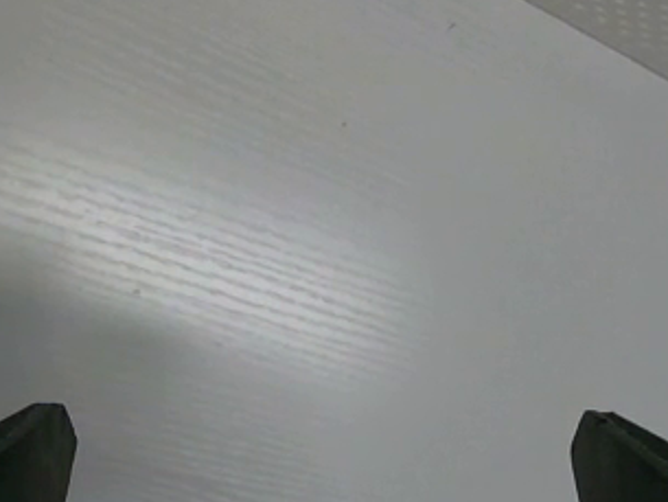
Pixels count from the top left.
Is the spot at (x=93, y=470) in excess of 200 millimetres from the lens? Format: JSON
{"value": true}
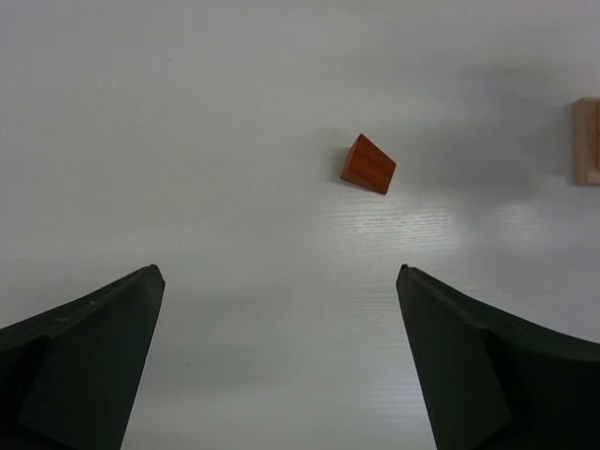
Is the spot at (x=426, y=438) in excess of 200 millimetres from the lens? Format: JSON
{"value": true}
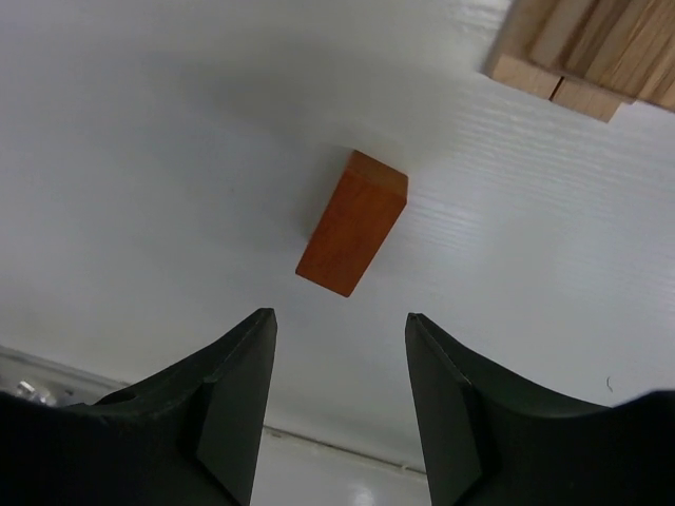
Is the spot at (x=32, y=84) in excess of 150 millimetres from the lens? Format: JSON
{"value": true}
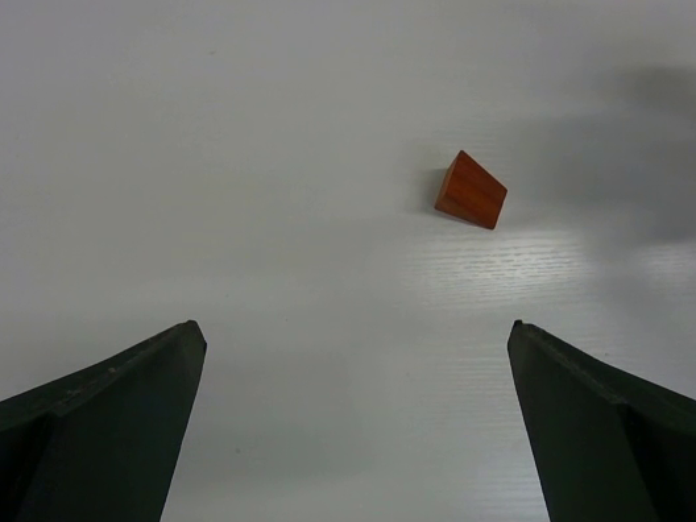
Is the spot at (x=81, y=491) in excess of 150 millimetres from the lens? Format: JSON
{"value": false}
